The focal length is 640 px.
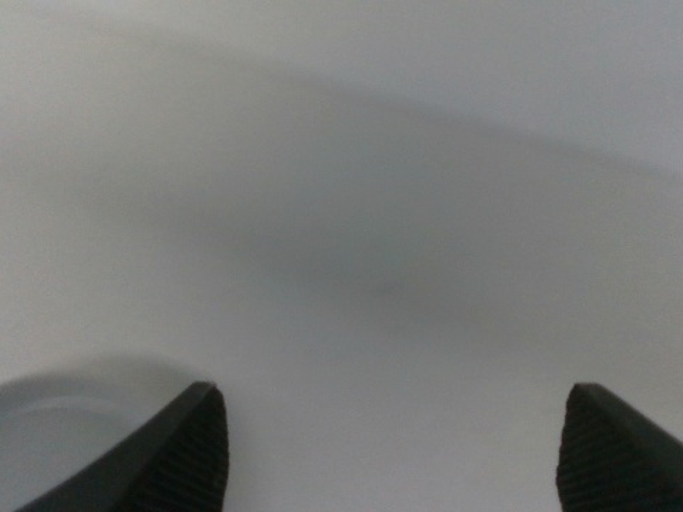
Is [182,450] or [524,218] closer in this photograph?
[182,450]

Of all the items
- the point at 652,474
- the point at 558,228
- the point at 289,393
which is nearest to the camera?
the point at 652,474

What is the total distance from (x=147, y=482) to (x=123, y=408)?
36.7 centimetres

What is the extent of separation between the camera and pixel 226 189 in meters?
0.526

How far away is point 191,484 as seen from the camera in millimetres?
98

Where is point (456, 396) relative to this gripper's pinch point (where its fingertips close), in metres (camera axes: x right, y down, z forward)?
(0.065, 0.061, 0.303)

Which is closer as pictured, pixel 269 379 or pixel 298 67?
pixel 269 379

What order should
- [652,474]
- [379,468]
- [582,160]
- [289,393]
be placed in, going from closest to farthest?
[652,474] → [379,468] → [289,393] → [582,160]

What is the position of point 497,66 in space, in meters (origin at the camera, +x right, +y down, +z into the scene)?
(0.131, -0.160, 0.539)

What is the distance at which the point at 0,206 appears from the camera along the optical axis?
524mm

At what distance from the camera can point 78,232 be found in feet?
1.663

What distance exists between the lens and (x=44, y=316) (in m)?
0.467

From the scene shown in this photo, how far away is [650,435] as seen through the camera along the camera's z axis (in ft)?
0.306

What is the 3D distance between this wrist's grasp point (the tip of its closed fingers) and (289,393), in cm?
31.7

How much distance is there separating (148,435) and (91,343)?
388 millimetres

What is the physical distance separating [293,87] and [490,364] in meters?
0.313

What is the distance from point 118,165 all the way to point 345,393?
0.277 metres

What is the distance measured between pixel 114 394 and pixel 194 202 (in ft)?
0.540

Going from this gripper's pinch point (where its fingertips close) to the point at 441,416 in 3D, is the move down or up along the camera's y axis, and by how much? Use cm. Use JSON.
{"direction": "down", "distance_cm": 7.2}

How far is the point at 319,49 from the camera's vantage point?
58.4 cm

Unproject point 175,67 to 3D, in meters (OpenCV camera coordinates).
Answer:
(-0.155, -0.176, 0.610)

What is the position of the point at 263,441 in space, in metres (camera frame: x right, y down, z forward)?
(-0.049, 0.117, 0.408)

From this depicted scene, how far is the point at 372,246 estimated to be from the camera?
1.611ft

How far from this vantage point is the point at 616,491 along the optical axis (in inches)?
3.74

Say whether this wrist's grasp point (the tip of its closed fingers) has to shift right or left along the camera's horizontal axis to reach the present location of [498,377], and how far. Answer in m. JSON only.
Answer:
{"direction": "right", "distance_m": 0.094}

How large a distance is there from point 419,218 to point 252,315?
15.1cm
